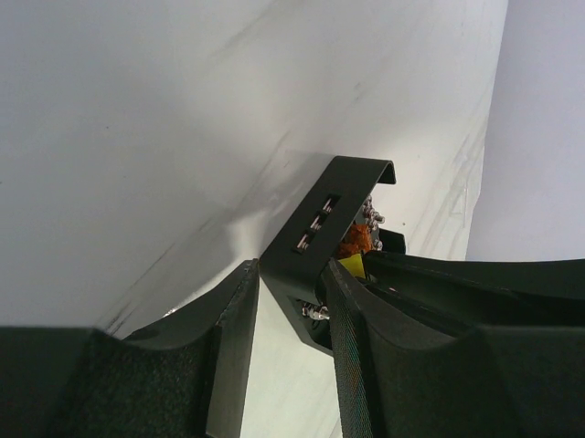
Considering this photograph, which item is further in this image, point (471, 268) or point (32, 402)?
point (471, 268)

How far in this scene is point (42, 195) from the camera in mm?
91

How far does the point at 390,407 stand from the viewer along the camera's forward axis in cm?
6.0

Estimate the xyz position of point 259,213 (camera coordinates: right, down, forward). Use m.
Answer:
(-0.015, -0.003, 0.162)

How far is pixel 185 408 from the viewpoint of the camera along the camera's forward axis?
0.06 m

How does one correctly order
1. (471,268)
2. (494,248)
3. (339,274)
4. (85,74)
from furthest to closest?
(494,248) > (471,268) > (339,274) > (85,74)

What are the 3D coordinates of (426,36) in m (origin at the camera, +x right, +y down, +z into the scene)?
(0.108, -0.149, 0.287)

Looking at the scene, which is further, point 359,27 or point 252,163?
point 359,27

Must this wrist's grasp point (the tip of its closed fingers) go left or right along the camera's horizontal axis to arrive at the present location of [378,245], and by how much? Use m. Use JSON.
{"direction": "right", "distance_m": 0.054}

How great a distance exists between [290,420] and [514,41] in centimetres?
63.3

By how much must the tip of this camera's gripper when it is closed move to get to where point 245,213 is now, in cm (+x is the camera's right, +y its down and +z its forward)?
(-1.4, -2.1, 0.5)

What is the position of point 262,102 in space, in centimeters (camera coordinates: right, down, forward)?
(-1.2, -4.9, 14.9)

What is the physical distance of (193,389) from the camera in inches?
2.33

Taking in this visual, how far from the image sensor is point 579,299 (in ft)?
0.39

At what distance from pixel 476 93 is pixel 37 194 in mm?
527

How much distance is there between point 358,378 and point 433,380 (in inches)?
1.43

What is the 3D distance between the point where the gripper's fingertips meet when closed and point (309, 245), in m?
0.02

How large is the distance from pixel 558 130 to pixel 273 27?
1.985 feet

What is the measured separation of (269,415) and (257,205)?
128mm

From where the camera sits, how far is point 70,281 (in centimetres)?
10.2

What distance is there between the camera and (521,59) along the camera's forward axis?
0.56 metres

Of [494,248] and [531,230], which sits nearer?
[531,230]

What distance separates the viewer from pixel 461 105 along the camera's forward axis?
0.42 m

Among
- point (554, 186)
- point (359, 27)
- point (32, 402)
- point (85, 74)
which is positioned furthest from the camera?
point (554, 186)

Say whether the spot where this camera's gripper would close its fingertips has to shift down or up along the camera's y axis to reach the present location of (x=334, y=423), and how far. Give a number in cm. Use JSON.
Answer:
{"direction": "down", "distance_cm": 15.0}

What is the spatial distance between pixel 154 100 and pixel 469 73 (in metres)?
0.43

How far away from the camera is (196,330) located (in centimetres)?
7.6
